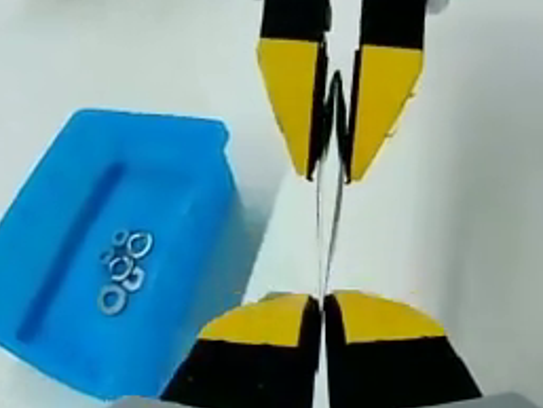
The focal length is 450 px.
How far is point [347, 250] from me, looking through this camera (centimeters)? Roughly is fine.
25 cm
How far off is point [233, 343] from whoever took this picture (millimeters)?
91 mm
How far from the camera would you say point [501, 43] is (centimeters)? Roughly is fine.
32 cm
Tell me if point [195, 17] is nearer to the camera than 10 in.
no
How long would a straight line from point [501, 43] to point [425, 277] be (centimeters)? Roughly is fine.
22 cm
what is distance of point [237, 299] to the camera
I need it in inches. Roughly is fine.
10 in
